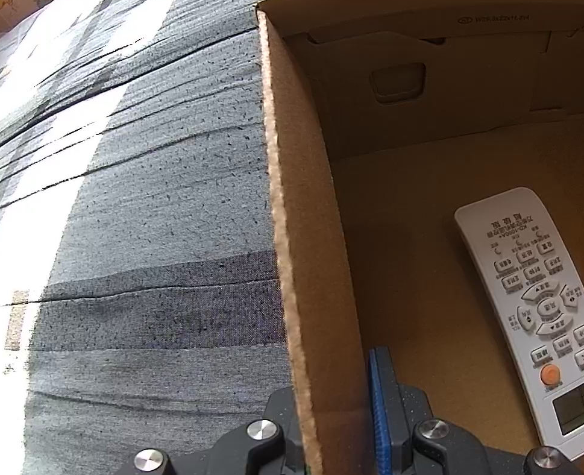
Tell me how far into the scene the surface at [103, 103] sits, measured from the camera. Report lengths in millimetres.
352

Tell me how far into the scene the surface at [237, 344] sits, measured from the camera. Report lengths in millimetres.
188

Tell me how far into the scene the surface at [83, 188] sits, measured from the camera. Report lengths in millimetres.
290

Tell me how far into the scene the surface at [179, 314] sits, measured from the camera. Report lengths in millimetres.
205

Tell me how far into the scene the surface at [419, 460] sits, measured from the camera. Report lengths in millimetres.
68

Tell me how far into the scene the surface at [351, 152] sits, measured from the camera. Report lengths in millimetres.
216

